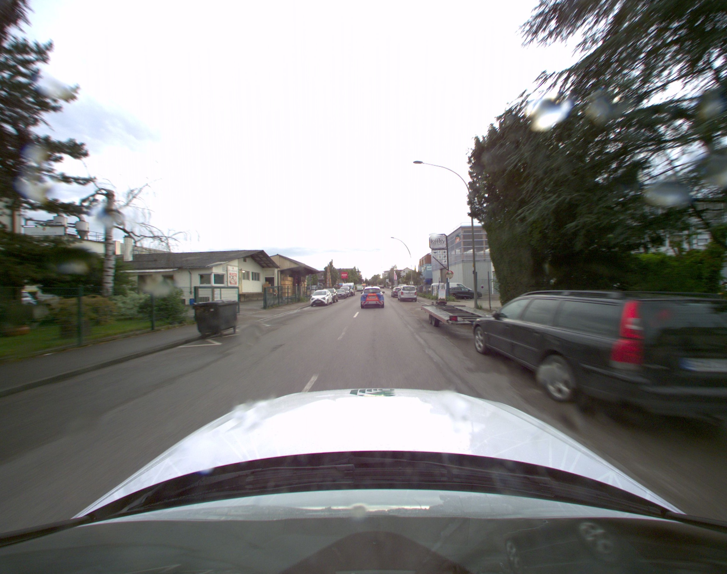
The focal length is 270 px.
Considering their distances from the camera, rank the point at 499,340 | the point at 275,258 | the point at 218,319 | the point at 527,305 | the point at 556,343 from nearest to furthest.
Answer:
the point at 556,343 < the point at 527,305 < the point at 499,340 < the point at 218,319 < the point at 275,258

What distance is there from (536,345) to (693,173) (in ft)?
10.5

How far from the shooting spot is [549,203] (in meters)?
6.83

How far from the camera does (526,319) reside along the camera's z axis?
4.41 m

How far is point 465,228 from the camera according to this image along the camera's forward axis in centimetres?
5132

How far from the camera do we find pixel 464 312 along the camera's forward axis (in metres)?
10.7

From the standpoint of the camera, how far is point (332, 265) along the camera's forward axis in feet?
234

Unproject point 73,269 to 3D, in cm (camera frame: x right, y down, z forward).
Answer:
(-1340, -70, 1235)

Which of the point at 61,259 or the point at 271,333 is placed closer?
the point at 271,333

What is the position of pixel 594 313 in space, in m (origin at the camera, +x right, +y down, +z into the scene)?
(2.70, 0.33, 3.25)

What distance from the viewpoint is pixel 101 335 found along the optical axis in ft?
29.2

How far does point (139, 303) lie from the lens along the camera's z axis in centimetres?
1319

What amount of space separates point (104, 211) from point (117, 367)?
828 centimetres

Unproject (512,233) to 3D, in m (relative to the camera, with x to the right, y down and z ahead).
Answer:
(5.84, -2.08, 11.01)

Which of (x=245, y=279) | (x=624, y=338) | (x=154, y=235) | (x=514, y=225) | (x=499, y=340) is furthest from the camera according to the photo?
(x=245, y=279)

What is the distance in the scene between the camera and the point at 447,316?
28.8 feet

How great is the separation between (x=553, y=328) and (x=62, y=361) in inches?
395

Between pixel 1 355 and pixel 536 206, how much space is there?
13617mm

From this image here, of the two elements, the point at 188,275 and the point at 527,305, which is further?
the point at 188,275

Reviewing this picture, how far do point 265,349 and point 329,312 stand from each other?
33.6 feet

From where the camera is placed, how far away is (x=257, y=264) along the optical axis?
40.9 m

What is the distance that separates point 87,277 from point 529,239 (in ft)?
62.0

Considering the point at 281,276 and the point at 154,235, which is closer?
the point at 154,235
